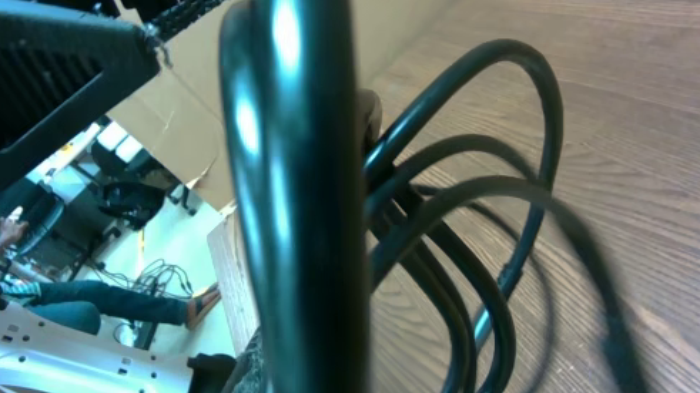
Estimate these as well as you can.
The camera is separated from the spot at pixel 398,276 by 24.8 in.
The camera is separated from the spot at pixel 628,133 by 22.2 in.
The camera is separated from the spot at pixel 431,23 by 40.4 in.
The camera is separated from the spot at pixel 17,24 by 4.5 in.
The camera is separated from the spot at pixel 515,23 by 32.9 in.
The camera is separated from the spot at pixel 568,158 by 23.2 in.
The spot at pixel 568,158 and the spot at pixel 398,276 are 10.2 in apart.
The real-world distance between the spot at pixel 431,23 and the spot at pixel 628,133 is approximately 22.5 in.
